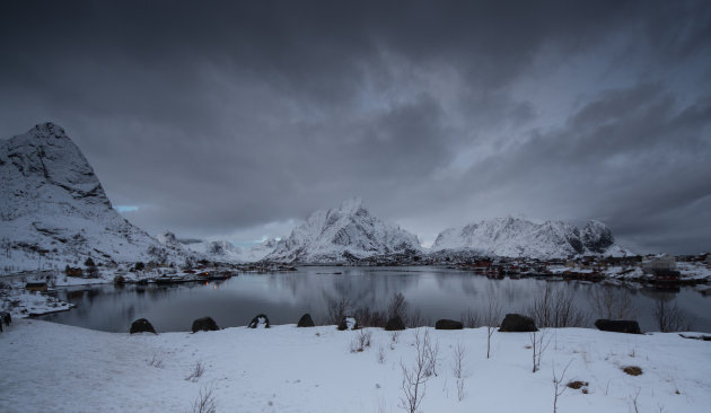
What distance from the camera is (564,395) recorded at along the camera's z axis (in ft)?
24.6

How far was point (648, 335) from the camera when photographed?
39.1 feet

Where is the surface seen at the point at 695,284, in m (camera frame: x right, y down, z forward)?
(91.95, 21.20, 78.69)

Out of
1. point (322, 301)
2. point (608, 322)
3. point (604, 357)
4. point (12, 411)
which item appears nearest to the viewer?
point (12, 411)

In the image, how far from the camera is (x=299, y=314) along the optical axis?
39562 mm

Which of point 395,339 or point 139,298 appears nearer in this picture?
point 395,339

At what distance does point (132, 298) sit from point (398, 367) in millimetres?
70025

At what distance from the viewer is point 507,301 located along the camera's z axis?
5203 cm

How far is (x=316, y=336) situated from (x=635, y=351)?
547 inches

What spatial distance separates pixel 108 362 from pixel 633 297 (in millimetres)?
76033

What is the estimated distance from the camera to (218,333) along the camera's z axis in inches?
747

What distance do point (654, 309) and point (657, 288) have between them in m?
49.2

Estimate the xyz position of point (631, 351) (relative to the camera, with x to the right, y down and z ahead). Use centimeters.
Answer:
(899, 472, 948)

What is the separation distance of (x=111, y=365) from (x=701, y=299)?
8351cm

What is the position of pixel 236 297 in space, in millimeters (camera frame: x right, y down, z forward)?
(-25825, 19705, 63156)

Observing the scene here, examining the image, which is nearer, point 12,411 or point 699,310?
point 12,411

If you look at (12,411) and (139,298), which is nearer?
(12,411)

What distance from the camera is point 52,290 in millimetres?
70125

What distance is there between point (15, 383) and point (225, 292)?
71556 mm

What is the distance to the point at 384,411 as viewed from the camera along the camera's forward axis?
7.74 m

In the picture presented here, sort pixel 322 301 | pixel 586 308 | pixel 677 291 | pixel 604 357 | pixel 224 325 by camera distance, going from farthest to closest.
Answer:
pixel 677 291, pixel 322 301, pixel 586 308, pixel 224 325, pixel 604 357

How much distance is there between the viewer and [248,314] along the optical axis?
39.7 metres

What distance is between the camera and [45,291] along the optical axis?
63.8 metres
